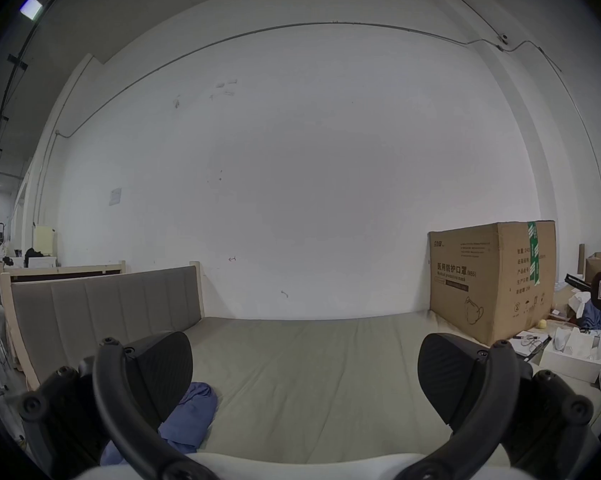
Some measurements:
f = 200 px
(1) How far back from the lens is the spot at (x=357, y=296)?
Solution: 116 cm
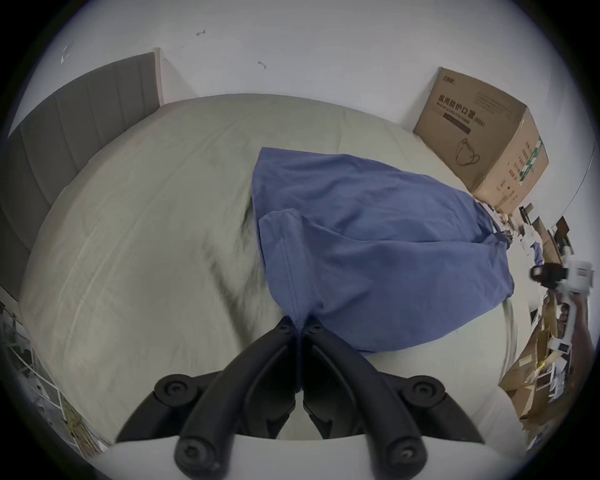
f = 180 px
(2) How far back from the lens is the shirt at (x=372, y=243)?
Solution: 19 cm
